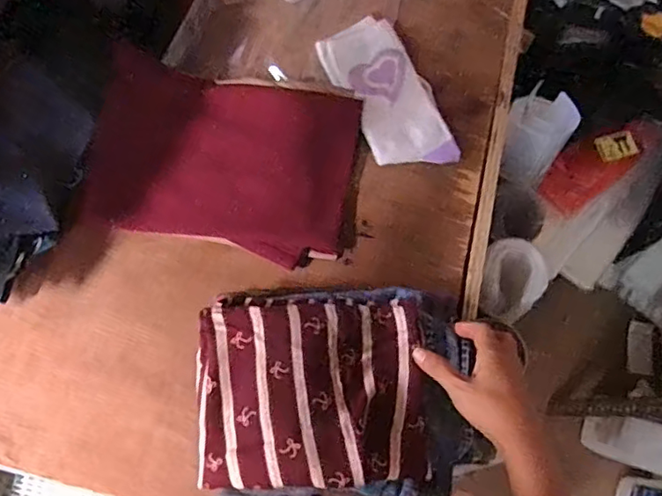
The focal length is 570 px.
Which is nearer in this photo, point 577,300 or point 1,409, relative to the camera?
point 1,409

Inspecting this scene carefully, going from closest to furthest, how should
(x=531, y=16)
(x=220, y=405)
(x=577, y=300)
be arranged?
(x=220, y=405) → (x=531, y=16) → (x=577, y=300)

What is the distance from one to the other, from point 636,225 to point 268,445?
0.910 metres

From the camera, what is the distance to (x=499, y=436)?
1.373 ft

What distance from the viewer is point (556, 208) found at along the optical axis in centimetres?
104.4

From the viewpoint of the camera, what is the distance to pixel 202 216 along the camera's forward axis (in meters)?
0.633

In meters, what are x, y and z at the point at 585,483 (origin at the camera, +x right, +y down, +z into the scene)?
(0.569, 0.527, 1.259)

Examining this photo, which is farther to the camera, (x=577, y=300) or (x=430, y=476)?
(x=577, y=300)

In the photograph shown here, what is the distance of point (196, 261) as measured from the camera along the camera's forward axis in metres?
0.615

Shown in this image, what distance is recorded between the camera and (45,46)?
0.591 metres

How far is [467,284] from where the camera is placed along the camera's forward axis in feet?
1.987

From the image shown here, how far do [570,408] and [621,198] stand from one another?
0.507 meters

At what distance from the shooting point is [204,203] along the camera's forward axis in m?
0.638

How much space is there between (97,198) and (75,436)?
25.2 centimetres

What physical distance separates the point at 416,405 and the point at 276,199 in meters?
0.270

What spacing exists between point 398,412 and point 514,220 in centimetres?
32.5

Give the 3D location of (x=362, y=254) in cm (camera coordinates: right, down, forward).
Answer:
(3.4, 0.7, 61.6)

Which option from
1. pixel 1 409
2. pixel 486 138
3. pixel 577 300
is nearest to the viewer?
pixel 1 409

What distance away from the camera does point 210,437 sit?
19.79 inches

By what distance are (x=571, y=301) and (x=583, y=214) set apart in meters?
0.318

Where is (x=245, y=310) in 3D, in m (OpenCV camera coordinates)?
(-0.081, 0.060, 0.533)

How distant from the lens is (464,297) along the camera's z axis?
0.599 meters

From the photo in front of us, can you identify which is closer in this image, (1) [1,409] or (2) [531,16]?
(1) [1,409]
